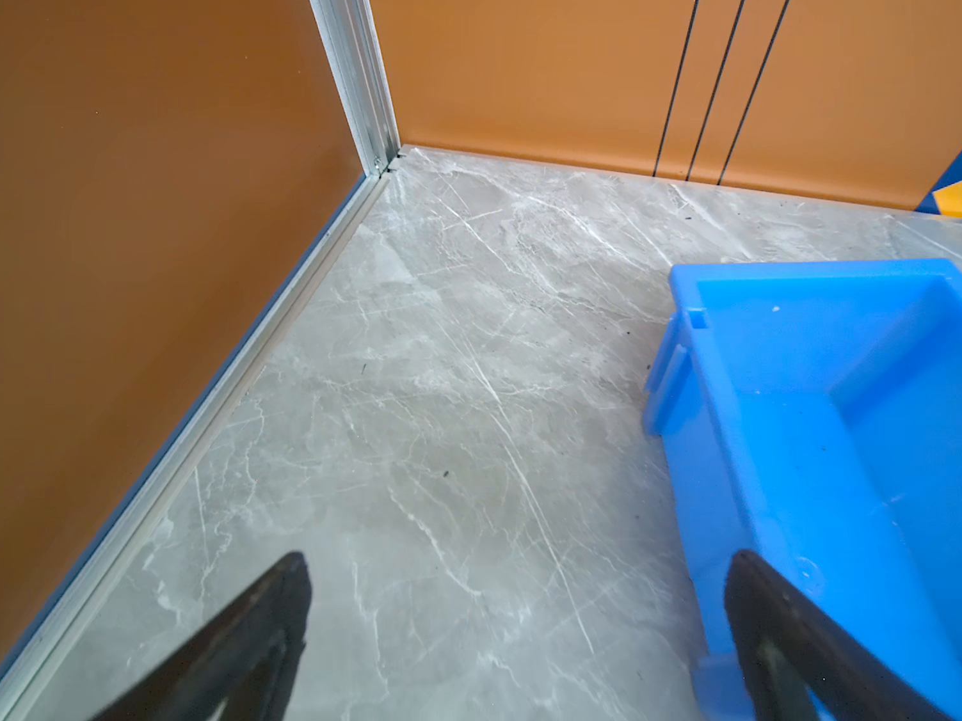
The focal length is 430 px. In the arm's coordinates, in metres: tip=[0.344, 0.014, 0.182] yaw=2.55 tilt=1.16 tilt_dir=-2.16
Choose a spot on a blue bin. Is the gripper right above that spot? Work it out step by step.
Blue bin: pixel (879, 448)
Spot straight below the gripper: (520, 659)
Error right in the picture ≈ 0.226 m
Error up in the picture ≈ 0.099 m
Picture right, in the arm's axes = (cos(yaw), sin(yaw)) = (cos(2.55), sin(2.55)) = (-0.830, 0.558)
Picture up, in the arm's axes = (-sin(yaw), cos(yaw)) = (-0.558, -0.830)
Move = error right · picture right + error up · picture up = 0.226 · (-0.830, 0.558) + 0.099 · (-0.558, -0.830) = (-0.243, 0.044) m
New position = tip + move = (0.344, 0.014) + (-0.243, 0.044) = (0.101, 0.058) m
Distance to move = √((-0.243)² + 0.044²) = 0.247 m
Lined up (within 0.02 m)? 0.247 ≥ 0.02, so no
